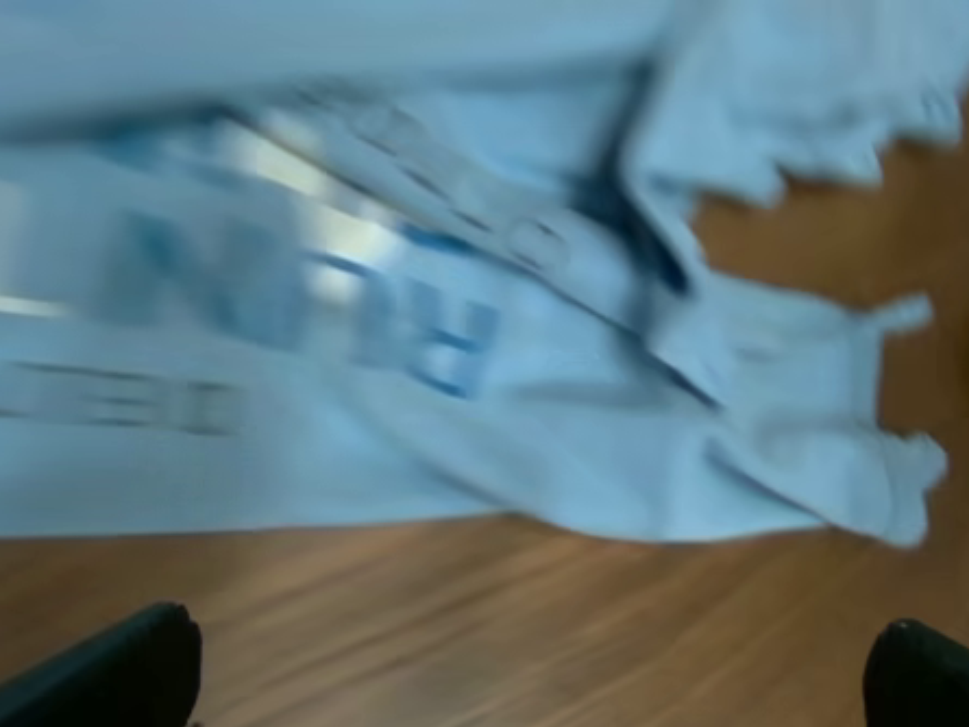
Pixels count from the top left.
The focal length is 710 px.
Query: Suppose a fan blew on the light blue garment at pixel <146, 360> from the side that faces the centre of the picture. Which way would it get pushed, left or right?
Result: Left.
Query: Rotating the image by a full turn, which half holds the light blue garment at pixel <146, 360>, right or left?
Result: Left.
